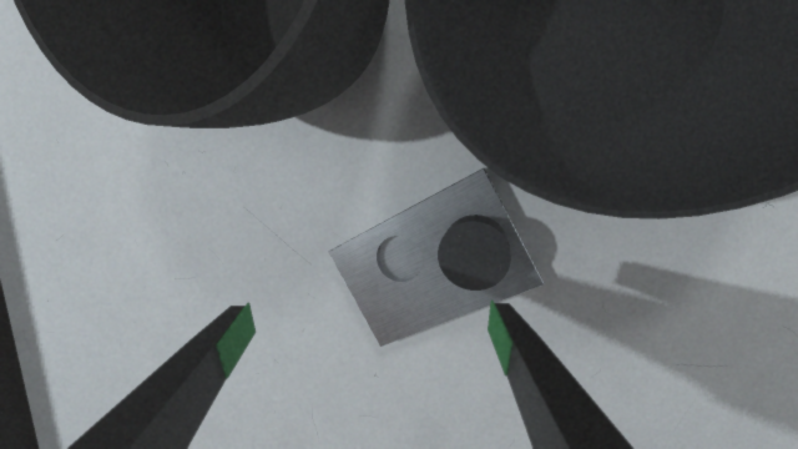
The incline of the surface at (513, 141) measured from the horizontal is 49 degrees.
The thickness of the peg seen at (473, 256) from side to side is 3.4 cm.
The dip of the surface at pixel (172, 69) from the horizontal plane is 76 degrees.
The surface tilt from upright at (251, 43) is 90 degrees.
